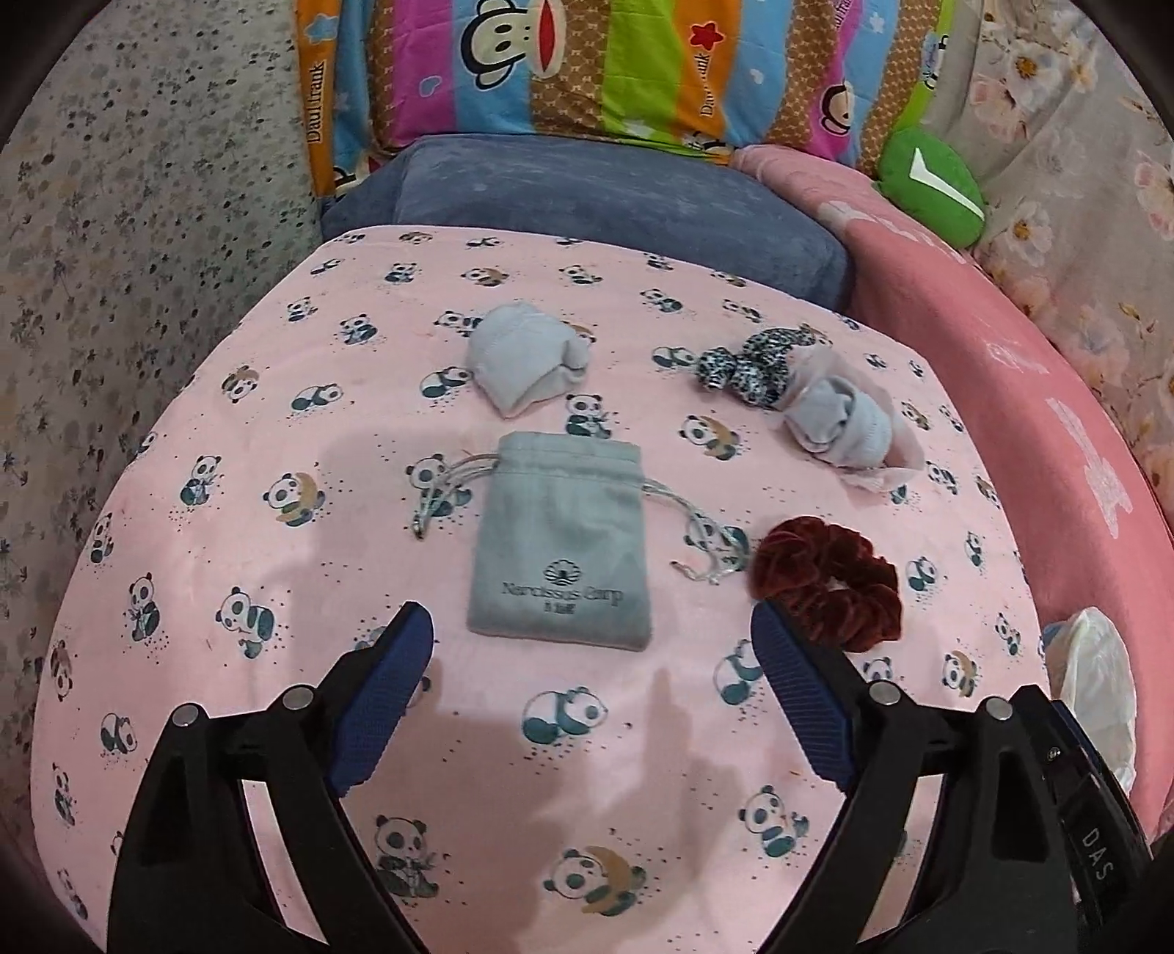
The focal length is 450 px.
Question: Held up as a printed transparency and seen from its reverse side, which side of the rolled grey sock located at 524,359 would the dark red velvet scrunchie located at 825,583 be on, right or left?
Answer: Left.

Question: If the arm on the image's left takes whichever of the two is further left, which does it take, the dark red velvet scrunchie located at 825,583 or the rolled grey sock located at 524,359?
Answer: The rolled grey sock.

